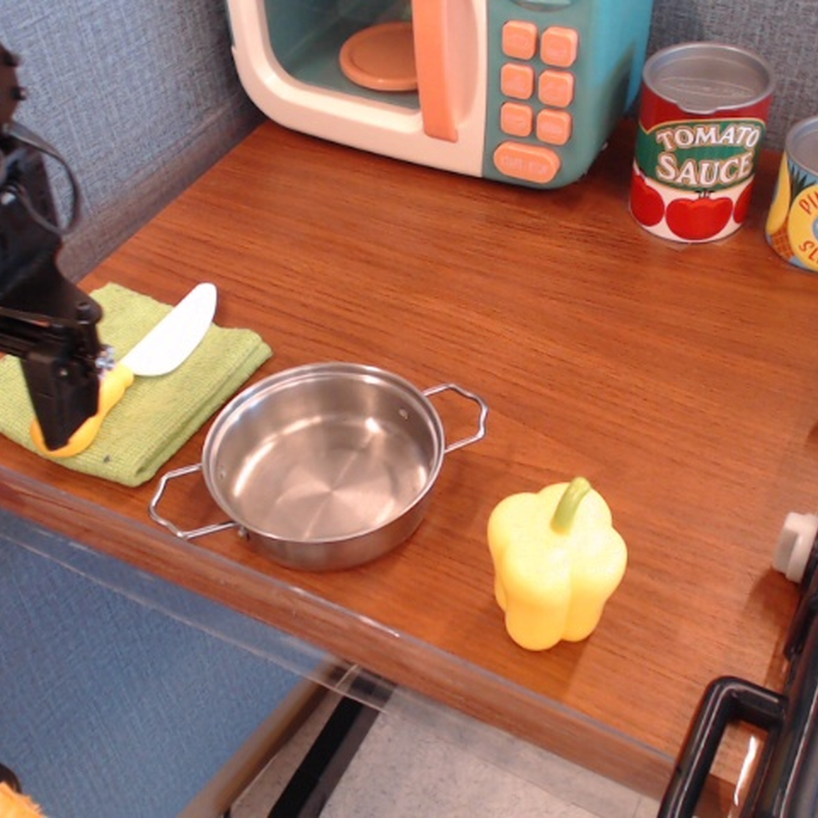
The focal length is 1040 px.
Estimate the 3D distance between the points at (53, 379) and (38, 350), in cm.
1.1
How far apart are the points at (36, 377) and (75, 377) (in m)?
0.014
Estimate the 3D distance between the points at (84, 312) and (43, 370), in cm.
2.7
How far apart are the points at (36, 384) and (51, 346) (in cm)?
1.6
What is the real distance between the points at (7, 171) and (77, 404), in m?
0.092
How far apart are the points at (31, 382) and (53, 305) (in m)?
0.032
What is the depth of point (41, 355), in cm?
36.5
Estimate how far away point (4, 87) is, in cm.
34.3
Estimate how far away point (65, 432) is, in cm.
39.0
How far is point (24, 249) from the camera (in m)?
0.373
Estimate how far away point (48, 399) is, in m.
0.377
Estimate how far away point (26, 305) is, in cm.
36.1
